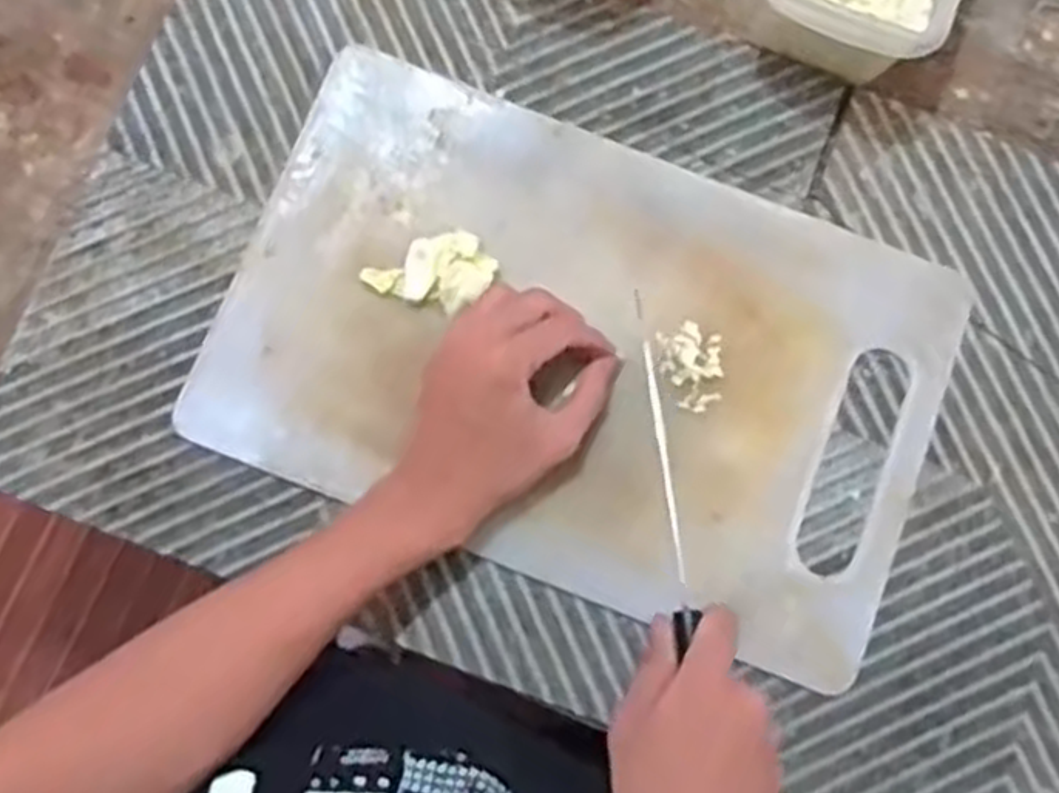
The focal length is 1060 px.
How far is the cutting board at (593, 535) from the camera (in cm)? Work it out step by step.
Edge pixels: (249, 242), (913, 491)
True size ≈ 40.2 cm
Size in the image = sqrt((913 - 249)^2 + (491 - 242)^2) = 709 px
Distance = focal length * true size / size in the image = 1060 * 40.2 / 709 = 60.1 cm
